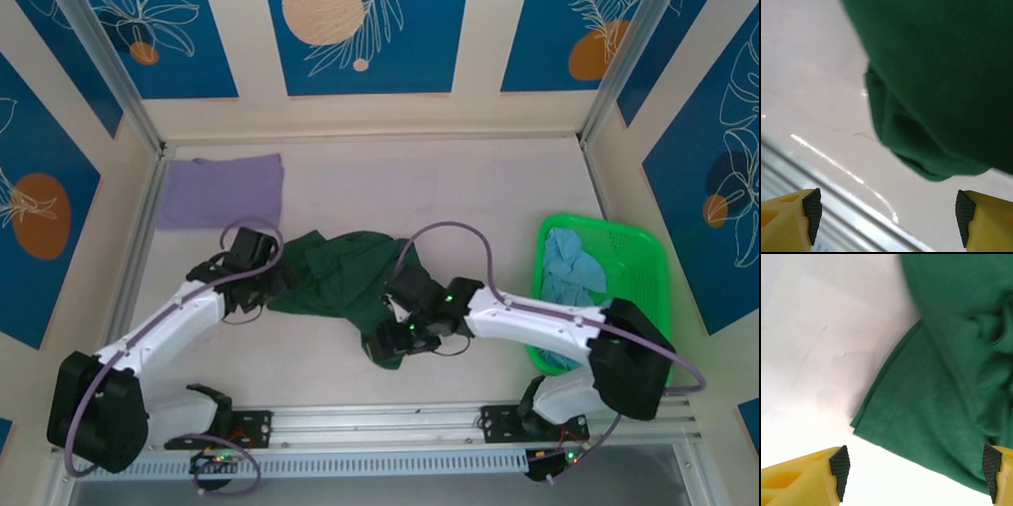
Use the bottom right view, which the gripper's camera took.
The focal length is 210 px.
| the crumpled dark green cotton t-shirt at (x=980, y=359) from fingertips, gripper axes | 53 mm right / 14 mm up / 89 mm forward. |
